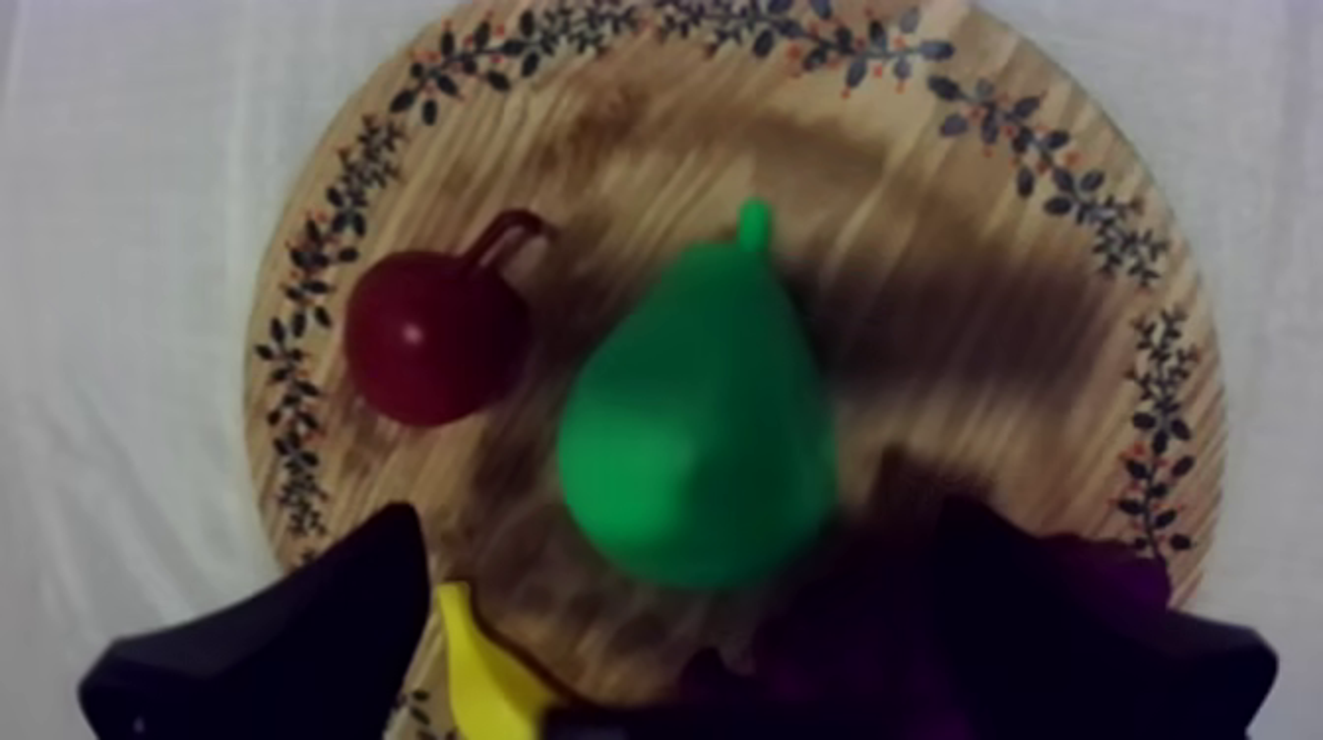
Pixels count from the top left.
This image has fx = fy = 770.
Query: Is the pear small enough across to fit a 10 cm opening?
(A) No
(B) Yes
Result: B
Query: From this vantage point, how far off is the small red fruit?
(A) 81.7 cm
(B) 9.2 cm
(C) 19.0 cm
(D) 39.4 cm
Result: C
Query: Estimate the real-world distance between the brown-grained board @ (983, 237) and the pear @ (699, 443).
(A) 9.9 cm
(B) 2.4 cm
(C) 1.2 cm
(D) 4.9 cm
Result: A
